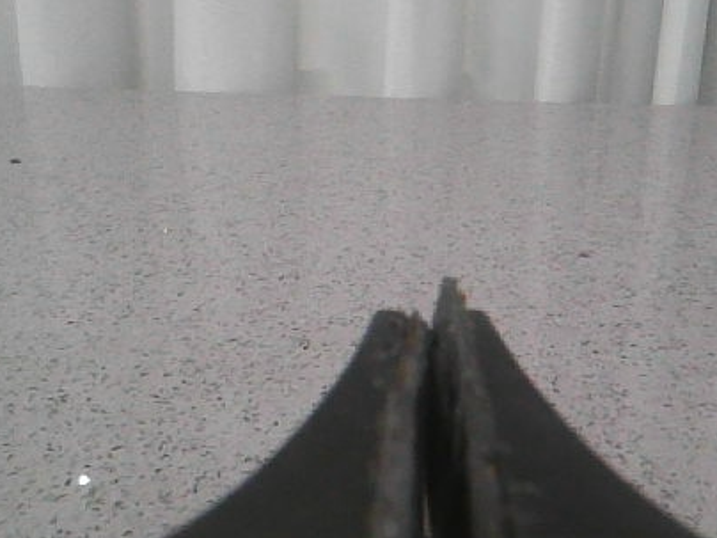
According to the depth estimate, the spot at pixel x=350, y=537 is 6.8 cm from the camera.
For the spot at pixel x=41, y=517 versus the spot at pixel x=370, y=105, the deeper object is the spot at pixel x=370, y=105.
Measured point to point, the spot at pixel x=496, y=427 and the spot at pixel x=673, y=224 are 40.9 cm apart.
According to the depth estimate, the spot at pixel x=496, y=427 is 8.7 cm from the camera.
